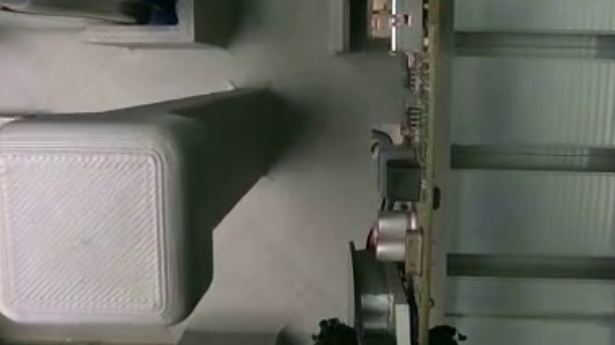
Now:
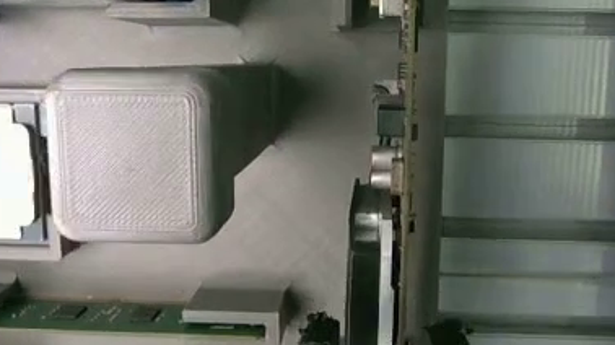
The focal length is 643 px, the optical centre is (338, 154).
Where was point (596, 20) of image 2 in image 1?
[608, 42]
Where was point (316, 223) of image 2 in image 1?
[310, 260]
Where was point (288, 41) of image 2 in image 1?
[280, 65]
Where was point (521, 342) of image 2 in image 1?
out of view
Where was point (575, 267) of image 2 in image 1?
[588, 306]
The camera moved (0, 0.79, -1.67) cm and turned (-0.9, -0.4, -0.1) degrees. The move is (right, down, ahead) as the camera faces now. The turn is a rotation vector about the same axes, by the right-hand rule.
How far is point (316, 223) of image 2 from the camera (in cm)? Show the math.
Match in image 1: (310, 260)
Lens distortion: small
With the camera's turn undone = (310, 260) rotated by (0.9, 0.4, 0.1) degrees = (314, 250)
Parallax in y = 250 - 223 = 27 px
Pixels from centre = 250 - 154 = 96 px
Depth = (focal length · move down - pixels from centre · move ahead) / parallax = (643 · 0.79 - 96 · (-1.67)) / 27 = (507.97 - (-160.32)) / 27 = 668.29 / 27 = 24.8 cm
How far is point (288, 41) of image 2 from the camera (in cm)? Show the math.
Match in image 1: (280, 65)
Lens distortion: small
With the camera's turn undone = (280, 65) rotated by (0.9, 0.4, 0.1) degrees = (285, 55)
Parallax in y = 55 - 41 = 14 px
Pixels from centre = 55 - 154 = -99 px
Depth = (focal length · move down - pixels from centre · move ahead) / parallax = (643 · 0.79 - (-99) · (-1.67)) / 14 = (507.97 - 165.33) / 14 = 342.64 / 14 = 24.5 cm
